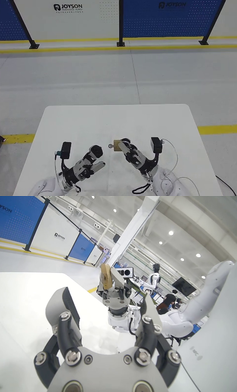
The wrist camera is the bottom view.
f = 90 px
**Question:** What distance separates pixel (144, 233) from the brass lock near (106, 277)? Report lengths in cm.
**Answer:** 793.2 cm.

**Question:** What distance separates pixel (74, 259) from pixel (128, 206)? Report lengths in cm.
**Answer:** 504.3 cm.

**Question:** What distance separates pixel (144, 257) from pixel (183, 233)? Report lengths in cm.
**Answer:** 255.3 cm.

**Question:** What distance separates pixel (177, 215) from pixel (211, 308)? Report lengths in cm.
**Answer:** 658.5 cm.

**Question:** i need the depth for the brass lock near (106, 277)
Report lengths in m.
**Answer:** 0.202 m.

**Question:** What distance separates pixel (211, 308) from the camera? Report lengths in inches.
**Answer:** 15.2 in.

